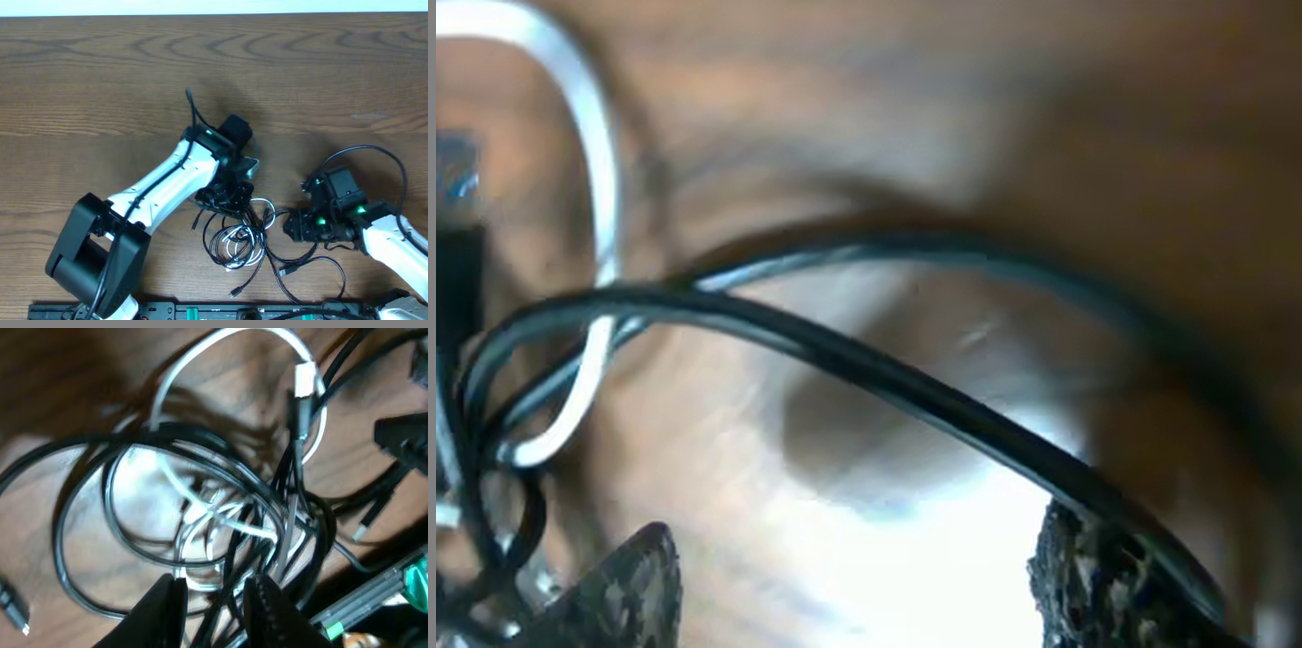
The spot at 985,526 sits ten centimetres from the camera.
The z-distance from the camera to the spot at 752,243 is ten centimetres.
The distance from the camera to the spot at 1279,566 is eight centimetres.
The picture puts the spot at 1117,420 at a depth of nine centimetres.
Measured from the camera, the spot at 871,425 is ten centimetres away.
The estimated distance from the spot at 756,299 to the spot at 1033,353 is four centimetres.
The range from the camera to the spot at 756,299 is ten centimetres.
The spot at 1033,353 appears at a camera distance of nine centimetres.
